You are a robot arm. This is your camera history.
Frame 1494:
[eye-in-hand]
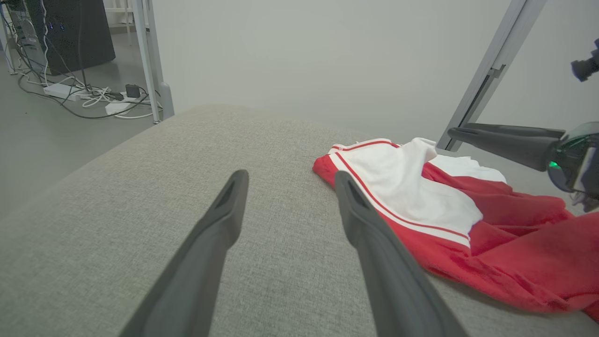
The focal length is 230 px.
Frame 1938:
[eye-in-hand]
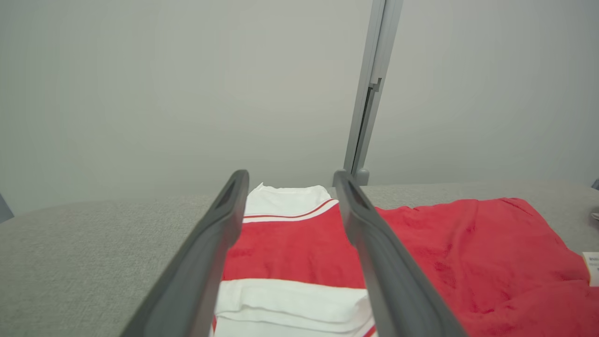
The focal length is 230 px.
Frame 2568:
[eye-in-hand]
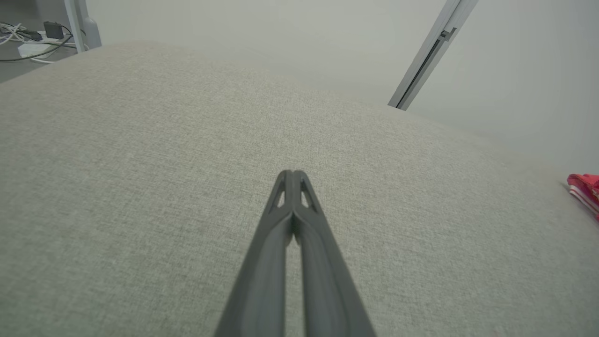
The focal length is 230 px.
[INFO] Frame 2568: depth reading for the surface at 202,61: 36.1 centimeters
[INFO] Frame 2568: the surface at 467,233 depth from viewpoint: 20.9 centimeters
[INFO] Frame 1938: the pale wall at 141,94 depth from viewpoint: 52.5 centimeters
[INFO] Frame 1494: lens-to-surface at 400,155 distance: 27.4 centimeters
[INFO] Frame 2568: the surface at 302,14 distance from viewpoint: 60.9 centimeters
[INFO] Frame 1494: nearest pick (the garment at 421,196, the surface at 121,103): the garment at 421,196
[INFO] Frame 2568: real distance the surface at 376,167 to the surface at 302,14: 54.7 centimeters
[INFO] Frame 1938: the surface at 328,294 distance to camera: 18.3 centimeters
